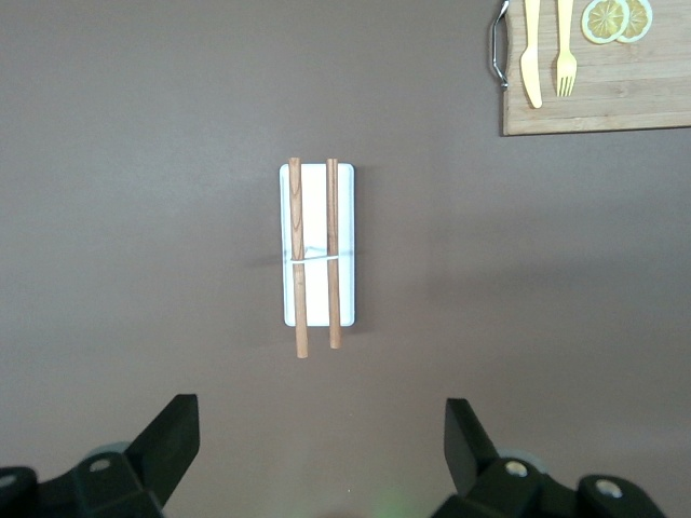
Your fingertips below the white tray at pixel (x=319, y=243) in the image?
yes

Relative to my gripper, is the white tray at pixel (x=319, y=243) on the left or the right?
left

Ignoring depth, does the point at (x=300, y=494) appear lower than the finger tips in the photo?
yes

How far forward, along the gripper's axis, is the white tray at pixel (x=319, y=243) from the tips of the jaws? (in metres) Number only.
0.442

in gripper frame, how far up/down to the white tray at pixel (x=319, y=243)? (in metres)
0.053 up

